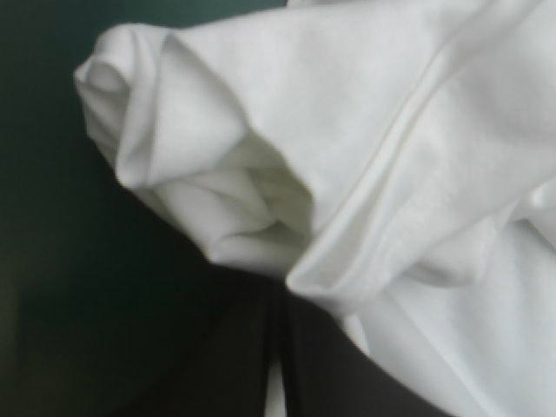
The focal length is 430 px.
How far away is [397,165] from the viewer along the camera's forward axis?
103 mm

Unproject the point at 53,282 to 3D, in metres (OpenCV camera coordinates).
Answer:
(-0.062, 0.027, 0.122)

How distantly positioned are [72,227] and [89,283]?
1.7cm

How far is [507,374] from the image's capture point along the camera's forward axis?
136 mm

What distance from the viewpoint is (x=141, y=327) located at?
127 mm

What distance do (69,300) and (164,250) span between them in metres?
0.029

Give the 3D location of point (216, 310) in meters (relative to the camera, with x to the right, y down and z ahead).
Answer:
(-0.018, 0.038, 0.131)

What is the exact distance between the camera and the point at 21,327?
121 mm

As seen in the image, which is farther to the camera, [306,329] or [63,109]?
[63,109]

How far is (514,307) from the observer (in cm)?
13.6

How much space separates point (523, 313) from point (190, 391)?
0.381 feet

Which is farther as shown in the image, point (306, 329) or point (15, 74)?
point (15, 74)

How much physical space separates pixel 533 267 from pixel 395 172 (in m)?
0.070

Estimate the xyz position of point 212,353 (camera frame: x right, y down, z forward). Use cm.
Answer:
(-1.1, 2.9, 7.7)

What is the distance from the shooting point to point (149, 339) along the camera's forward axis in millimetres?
128

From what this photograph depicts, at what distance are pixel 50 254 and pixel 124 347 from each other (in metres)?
0.034

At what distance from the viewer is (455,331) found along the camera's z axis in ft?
0.440

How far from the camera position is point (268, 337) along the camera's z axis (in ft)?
0.322

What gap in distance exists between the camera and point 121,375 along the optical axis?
127mm

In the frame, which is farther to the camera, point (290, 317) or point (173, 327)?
point (173, 327)

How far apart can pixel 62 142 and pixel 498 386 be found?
0.150 metres
